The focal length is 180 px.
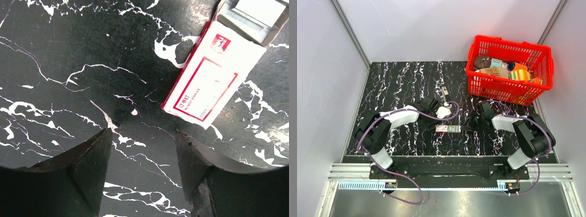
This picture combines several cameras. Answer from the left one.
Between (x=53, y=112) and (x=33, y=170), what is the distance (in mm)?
113

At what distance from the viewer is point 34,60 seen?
0.462 feet

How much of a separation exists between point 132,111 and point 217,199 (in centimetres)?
9.9

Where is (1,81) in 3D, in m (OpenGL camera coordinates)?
(-0.126, 0.025, -0.152)

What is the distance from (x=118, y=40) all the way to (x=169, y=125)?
0.263 feet

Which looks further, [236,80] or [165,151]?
[165,151]

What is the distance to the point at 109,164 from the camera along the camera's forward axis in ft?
0.592

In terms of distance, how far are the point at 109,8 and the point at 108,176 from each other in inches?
6.22

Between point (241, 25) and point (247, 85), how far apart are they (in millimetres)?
44

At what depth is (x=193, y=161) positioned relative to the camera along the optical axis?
3.87 inches

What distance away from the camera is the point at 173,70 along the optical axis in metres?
0.132

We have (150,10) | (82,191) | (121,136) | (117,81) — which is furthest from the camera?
(121,136)

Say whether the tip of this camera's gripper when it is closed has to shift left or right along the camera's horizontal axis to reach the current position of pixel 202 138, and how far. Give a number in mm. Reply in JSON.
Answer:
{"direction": "right", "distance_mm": 53}

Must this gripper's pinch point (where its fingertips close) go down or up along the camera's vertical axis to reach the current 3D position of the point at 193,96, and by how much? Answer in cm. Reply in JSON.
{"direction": "up", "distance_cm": 2.9}

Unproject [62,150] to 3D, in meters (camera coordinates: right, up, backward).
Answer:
(-0.084, -0.041, -0.179)

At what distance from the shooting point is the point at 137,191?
0.634 feet

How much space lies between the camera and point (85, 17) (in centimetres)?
12.3

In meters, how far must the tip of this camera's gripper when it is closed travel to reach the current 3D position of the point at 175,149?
0.037

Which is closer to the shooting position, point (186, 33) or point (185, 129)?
point (186, 33)

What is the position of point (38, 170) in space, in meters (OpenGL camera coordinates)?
(-0.038, -0.021, -0.062)

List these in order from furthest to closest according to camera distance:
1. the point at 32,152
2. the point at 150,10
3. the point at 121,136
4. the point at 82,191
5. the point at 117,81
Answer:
the point at 32,152, the point at 121,136, the point at 117,81, the point at 150,10, the point at 82,191

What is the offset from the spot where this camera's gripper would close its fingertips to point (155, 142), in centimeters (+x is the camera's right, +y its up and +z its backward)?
(1.1, -1.0, -1.3)

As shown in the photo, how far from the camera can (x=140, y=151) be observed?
6.65 inches

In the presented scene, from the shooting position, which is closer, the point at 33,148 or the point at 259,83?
the point at 259,83

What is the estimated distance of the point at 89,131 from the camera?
16.5 centimetres

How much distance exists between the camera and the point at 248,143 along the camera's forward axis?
153 mm
